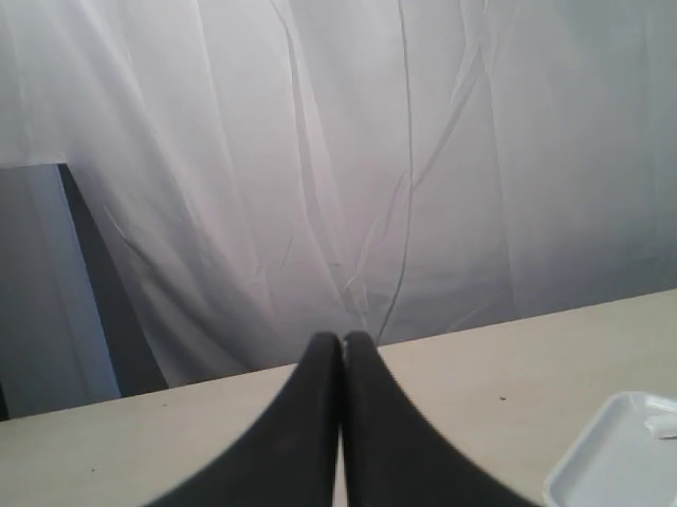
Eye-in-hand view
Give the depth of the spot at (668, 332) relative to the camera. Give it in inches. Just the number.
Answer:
25.1
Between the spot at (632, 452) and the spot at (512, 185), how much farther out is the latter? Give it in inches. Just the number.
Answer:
14.2
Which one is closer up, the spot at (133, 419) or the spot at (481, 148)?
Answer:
spot at (133, 419)
